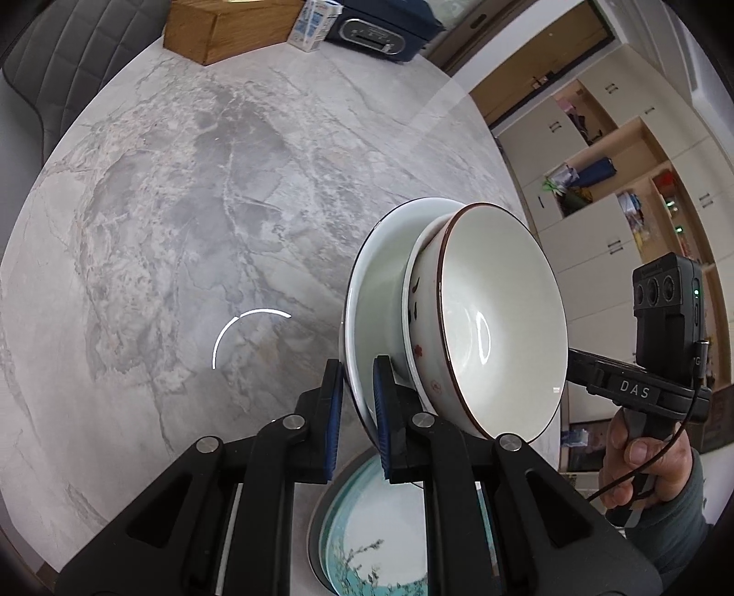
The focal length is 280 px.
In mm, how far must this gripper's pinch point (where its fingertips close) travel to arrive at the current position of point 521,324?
102

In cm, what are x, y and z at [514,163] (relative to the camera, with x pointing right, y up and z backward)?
(165.8, 138.2, -245.1)

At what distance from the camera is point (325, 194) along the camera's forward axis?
286mm

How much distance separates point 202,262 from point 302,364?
11.7 centimetres

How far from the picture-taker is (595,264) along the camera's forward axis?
5.696ft

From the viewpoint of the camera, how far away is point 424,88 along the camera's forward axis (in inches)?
20.93

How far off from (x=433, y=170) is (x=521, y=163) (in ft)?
9.106

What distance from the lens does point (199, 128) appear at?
0.771 feet

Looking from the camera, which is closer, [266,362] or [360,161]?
[266,362]

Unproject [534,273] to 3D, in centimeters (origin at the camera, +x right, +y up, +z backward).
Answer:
(10.6, 1.3, -14.7)

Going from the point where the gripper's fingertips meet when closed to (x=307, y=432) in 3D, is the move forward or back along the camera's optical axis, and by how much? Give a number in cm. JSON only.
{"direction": "back", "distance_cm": 5.9}

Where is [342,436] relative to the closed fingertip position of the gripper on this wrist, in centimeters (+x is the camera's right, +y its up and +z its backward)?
(-1.3, -8.4, -8.7)

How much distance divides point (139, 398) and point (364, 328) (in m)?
0.175

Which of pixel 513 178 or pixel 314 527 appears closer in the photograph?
pixel 314 527

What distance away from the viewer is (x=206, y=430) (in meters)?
0.169

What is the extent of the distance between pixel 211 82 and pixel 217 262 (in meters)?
0.268

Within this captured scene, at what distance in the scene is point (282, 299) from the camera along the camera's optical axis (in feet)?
0.756

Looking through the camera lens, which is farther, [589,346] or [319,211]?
[589,346]

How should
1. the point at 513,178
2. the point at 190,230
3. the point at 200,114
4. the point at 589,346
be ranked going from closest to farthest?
1. the point at 190,230
2. the point at 200,114
3. the point at 589,346
4. the point at 513,178

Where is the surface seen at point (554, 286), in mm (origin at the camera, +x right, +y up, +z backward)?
(122, 5, -146)

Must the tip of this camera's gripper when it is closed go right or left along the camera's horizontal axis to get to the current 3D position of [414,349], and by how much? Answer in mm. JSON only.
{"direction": "right", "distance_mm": 22}

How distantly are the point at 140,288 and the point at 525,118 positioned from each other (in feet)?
11.276

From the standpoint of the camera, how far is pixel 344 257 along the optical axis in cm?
27.3

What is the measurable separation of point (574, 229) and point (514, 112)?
1483mm

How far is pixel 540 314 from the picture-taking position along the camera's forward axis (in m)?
0.148

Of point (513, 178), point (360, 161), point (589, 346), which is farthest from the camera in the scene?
point (513, 178)

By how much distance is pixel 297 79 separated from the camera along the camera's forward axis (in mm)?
331
